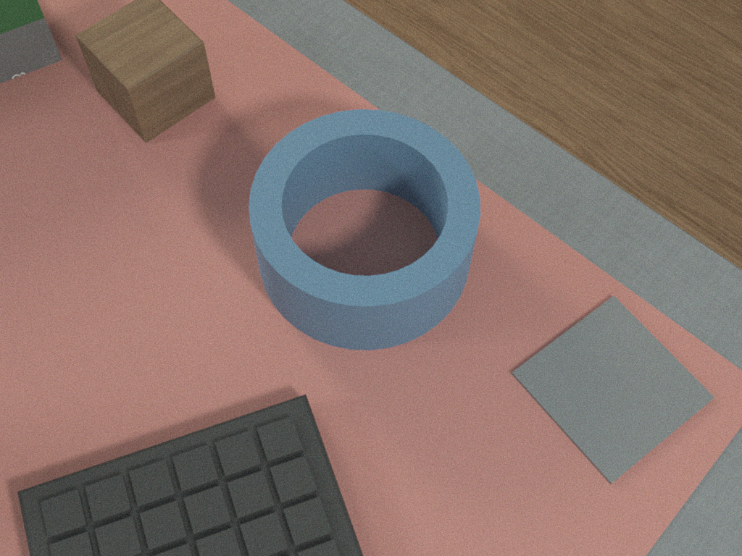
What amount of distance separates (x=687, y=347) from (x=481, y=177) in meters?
0.135

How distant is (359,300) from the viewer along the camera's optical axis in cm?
41.1

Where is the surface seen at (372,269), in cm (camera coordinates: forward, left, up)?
(47.2, -0.1, 0.4)

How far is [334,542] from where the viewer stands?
39.4 centimetres

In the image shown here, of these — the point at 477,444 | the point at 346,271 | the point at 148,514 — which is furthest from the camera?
the point at 346,271

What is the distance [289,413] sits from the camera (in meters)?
0.423

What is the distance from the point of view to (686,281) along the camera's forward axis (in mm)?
472

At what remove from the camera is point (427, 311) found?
434mm

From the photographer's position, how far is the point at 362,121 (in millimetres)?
455

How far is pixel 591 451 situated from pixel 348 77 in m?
0.242

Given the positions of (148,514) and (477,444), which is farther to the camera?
(477,444)

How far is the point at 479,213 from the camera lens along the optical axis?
432 millimetres

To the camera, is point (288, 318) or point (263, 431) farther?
point (288, 318)

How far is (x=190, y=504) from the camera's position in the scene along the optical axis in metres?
0.400

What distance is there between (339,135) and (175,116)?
106 mm

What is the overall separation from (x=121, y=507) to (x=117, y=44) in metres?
0.229

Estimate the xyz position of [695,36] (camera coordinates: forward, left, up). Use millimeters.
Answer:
(1641, -559, 417)

